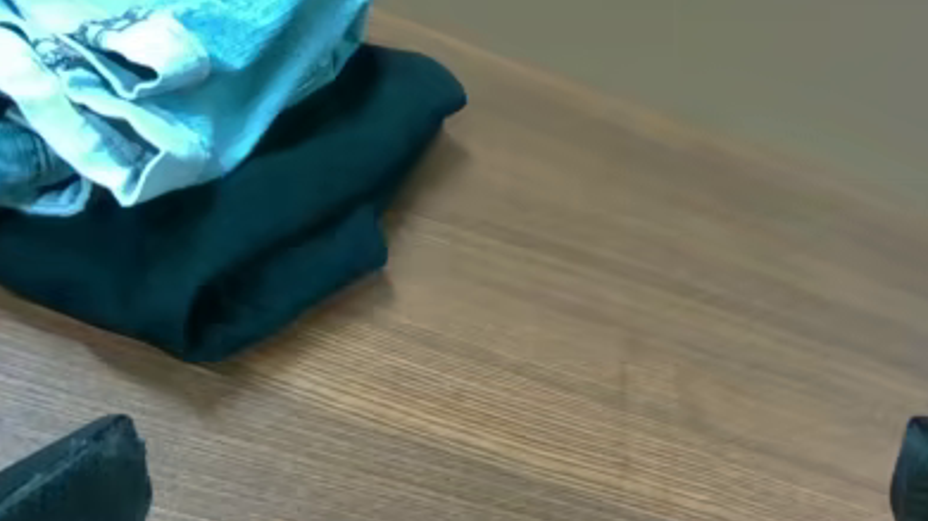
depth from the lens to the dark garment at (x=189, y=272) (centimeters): 26.7
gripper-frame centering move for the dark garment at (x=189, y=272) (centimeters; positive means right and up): [-11.7, -7.3]
